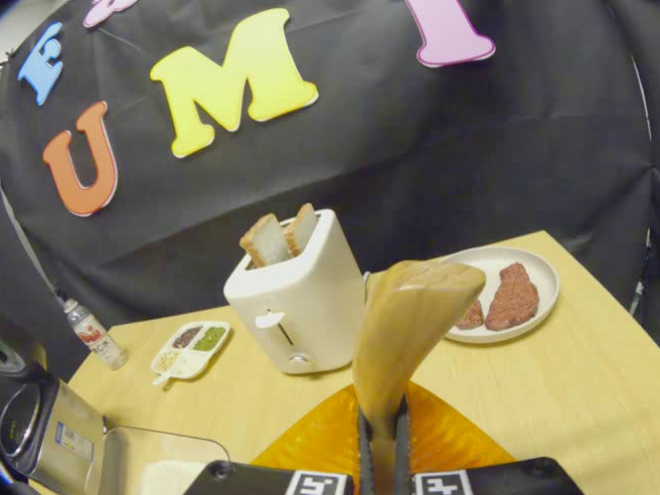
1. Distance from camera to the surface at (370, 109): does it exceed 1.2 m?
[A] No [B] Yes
A
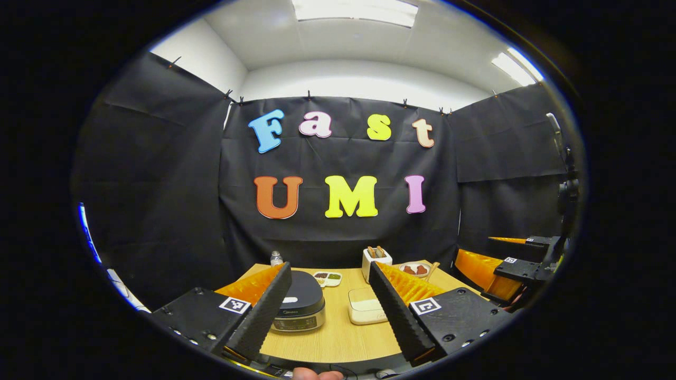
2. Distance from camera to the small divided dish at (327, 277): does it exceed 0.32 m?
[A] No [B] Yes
B
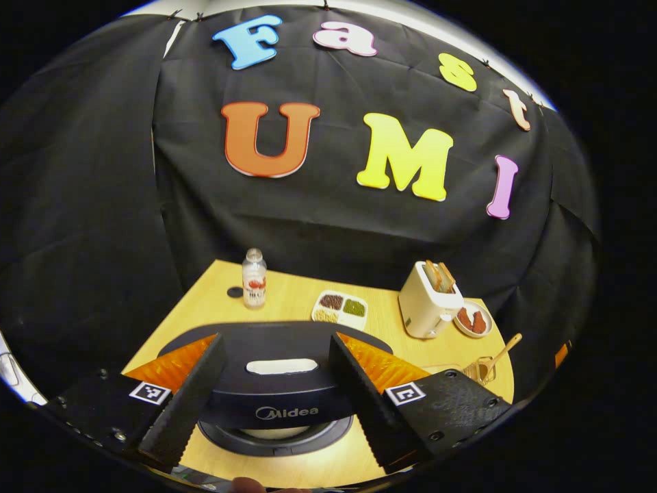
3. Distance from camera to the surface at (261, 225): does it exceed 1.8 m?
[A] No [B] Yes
A
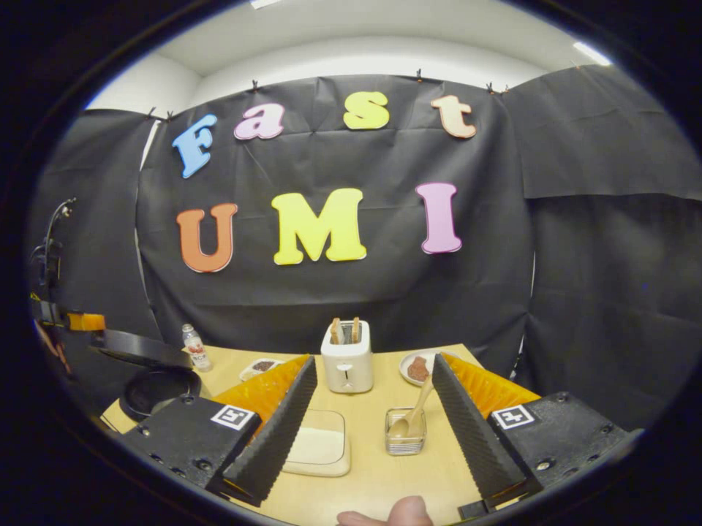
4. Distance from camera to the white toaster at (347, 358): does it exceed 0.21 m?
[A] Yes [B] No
A
